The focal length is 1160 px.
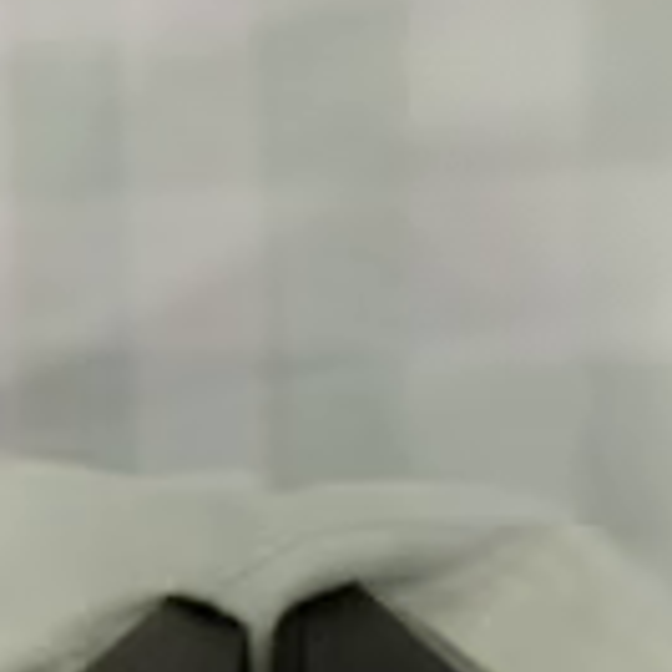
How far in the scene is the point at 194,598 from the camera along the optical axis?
164 millimetres

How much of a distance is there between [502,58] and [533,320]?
5.8cm

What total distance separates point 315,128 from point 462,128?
3.7cm

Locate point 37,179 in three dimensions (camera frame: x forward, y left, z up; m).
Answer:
(0.317, 0.083, 0.044)

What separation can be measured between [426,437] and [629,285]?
5.9cm

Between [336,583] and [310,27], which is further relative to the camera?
[310,27]

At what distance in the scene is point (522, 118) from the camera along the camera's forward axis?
0.258 metres

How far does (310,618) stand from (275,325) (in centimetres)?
13.8

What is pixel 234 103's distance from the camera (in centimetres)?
28.8

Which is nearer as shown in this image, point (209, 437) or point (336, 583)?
point (336, 583)

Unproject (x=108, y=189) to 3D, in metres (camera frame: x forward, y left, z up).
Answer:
(0.307, 0.061, 0.039)

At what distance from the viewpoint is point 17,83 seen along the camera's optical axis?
31.6 centimetres

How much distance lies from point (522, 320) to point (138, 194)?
4.23 inches

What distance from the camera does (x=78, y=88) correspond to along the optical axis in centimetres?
30.8

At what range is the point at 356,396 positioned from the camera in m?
0.283

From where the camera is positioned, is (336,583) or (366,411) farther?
(366,411)

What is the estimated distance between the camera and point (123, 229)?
306 millimetres

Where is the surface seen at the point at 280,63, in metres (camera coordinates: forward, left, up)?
(0.282, 0.014, 0.066)

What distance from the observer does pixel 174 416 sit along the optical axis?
1.006 feet

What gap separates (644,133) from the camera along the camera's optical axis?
247 mm
